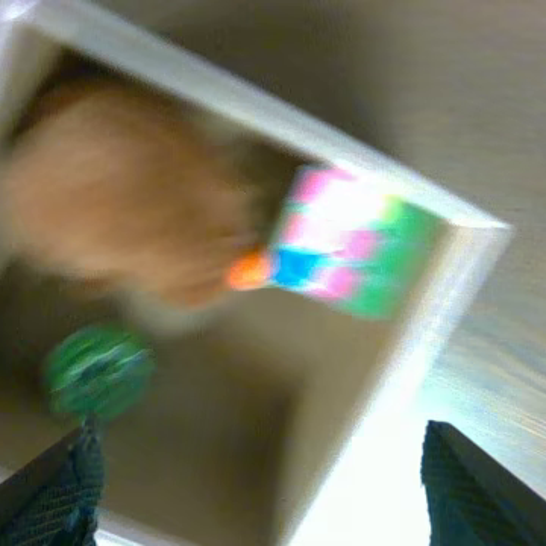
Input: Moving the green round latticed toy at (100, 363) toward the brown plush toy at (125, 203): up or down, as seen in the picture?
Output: up
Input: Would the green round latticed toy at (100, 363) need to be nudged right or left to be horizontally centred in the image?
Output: right
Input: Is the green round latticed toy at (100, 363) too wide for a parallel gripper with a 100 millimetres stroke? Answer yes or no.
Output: No.
